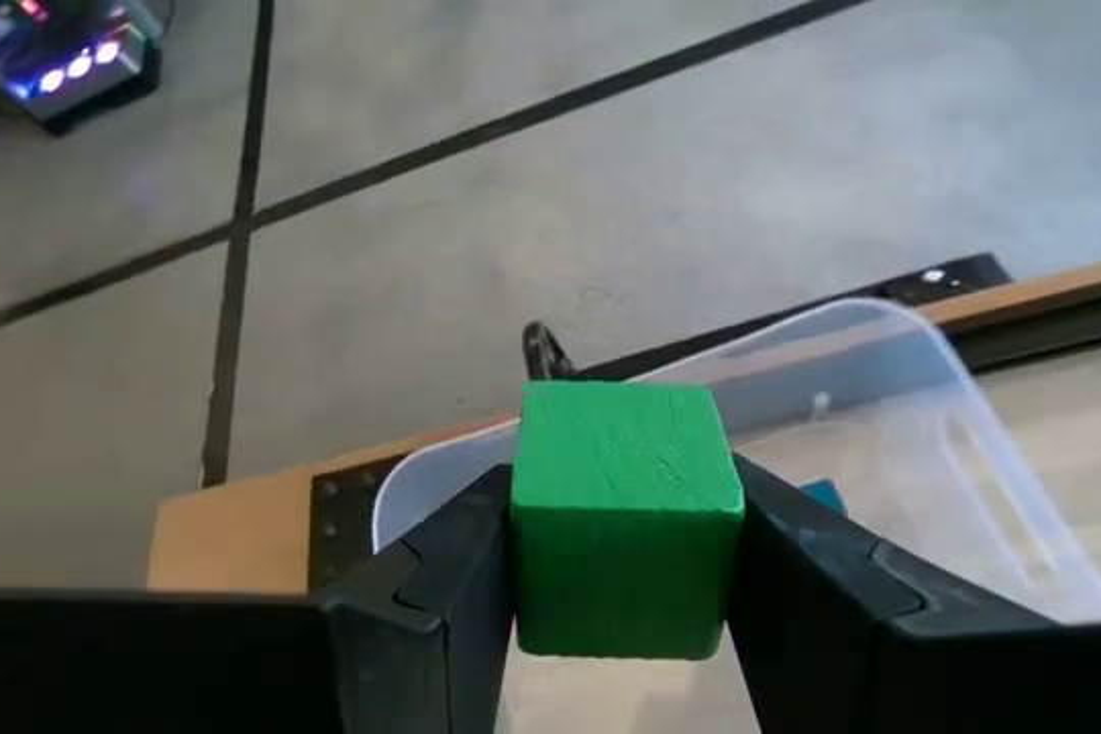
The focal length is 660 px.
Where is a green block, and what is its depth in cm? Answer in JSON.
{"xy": [628, 496], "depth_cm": 8.5}
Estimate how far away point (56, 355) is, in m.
1.850
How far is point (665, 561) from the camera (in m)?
0.086
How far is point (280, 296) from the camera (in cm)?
164.9
